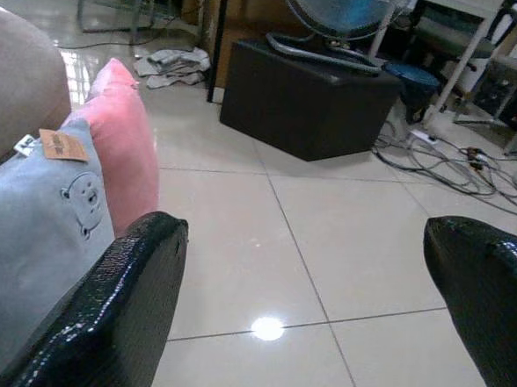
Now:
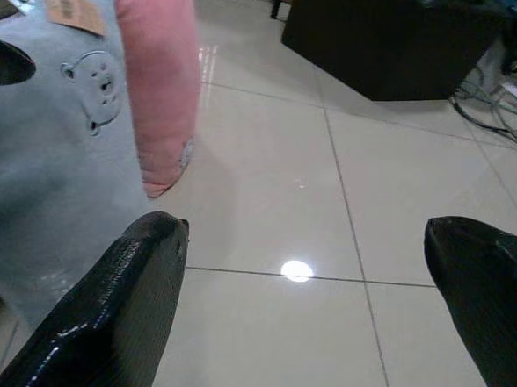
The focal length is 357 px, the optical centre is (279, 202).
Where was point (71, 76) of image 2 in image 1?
[67, 197]
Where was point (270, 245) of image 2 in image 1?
[240, 305]
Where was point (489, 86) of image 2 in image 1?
[401, 134]
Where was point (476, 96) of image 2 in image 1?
[392, 144]
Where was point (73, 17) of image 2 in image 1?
[64, 151]
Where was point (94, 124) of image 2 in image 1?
[86, 230]
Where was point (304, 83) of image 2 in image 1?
[246, 155]
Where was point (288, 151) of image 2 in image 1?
[242, 217]
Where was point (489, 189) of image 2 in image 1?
[418, 222]
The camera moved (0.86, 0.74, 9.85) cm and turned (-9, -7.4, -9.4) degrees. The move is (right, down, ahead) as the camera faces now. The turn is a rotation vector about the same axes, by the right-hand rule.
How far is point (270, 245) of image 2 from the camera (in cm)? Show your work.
Match in image 1: (240, 305)
Lens distortion: small
Without the rotation = (240, 305) rotated by (9, 7.4, 9.4) degrees = (275, 242)
Shift in x = 275 − 270 = 5 px, too small to triangulate
Depth by eye ≈ 68.1 cm
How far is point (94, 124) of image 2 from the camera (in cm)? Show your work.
Match in image 1: (86, 230)
Lens distortion: small
Without the rotation = (86, 230) rotated by (9, 7.4, 9.4) degrees = (143, 147)
Shift in x = 143 − 94 = 49 px
Pixels from centre = 143 − 279 = -136 px
Depth = (focal length × move right − pixels from centre × move ahead) ÷ shift = (357 × 0.86 − (-136) × 9.85) ÷ 49 = (307.02 − (-1339.6)) ÷ 49 = 1646.62 ÷ 49 = 33.6 cm
